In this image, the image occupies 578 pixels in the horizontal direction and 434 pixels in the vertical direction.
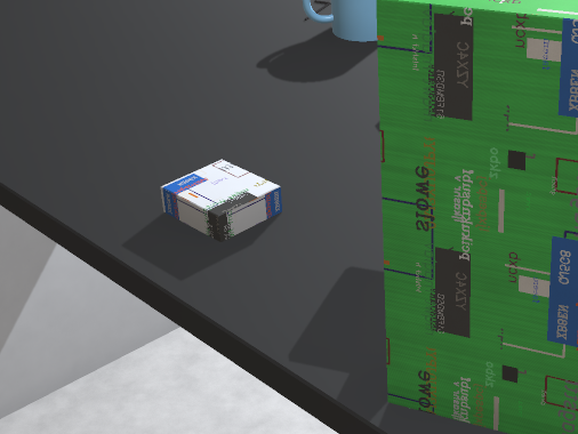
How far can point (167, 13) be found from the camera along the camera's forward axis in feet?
5.288

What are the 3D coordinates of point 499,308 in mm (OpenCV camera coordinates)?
(136, 59, 780)

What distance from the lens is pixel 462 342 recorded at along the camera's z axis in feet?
2.647

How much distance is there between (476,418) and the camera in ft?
2.730

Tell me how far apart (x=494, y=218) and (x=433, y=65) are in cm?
10.5

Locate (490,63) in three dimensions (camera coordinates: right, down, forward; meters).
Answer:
(0.117, -0.089, 0.701)

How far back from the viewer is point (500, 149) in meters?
0.724

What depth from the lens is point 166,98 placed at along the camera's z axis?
136.3cm

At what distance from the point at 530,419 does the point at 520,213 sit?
0.158 metres

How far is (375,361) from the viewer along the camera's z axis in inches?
35.74

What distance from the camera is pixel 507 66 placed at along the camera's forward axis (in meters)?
0.697

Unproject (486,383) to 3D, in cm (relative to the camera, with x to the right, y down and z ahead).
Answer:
(13.3, 11.2, 81.4)

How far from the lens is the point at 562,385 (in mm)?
785

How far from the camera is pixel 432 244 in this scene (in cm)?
78.1
